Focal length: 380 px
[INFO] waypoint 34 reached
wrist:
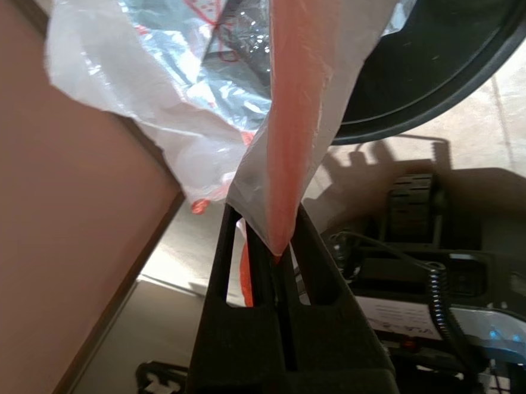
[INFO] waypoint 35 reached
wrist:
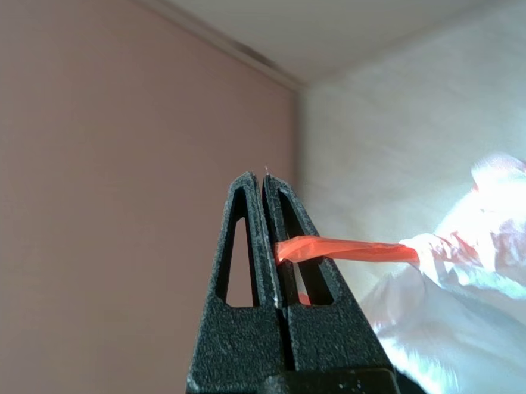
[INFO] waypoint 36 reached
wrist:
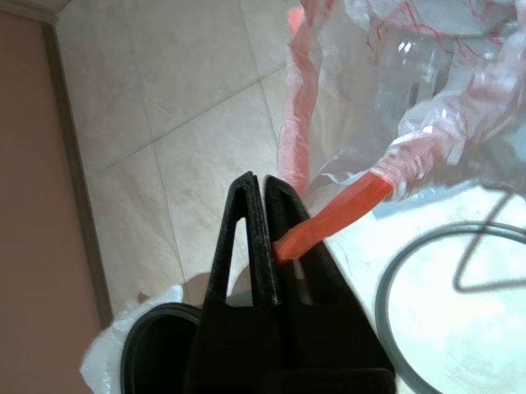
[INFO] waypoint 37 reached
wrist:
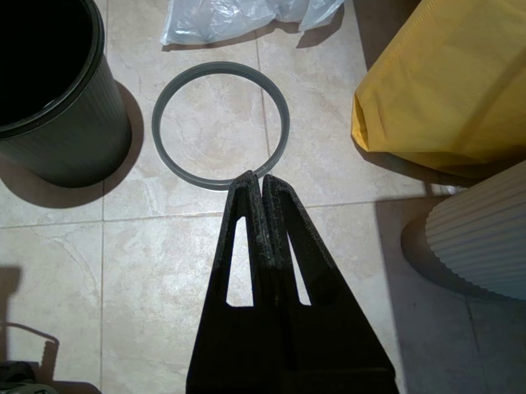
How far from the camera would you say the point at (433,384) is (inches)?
24.7 inches.
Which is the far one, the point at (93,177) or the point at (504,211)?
The point at (93,177).
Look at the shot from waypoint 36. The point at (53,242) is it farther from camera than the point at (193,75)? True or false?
True.
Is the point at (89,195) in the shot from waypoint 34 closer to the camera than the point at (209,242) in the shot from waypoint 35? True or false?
True.
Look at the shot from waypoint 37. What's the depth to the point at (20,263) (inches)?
24.4 inches.
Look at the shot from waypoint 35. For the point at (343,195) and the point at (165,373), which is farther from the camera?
The point at (343,195).
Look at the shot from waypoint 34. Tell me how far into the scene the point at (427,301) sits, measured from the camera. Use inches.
17.7 inches.
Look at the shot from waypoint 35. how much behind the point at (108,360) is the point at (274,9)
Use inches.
12.7 inches.
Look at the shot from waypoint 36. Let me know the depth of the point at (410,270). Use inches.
21.2 inches.
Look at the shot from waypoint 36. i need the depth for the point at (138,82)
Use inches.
34.4 inches.
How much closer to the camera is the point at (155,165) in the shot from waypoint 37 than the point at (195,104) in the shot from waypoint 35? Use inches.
16.7 inches.
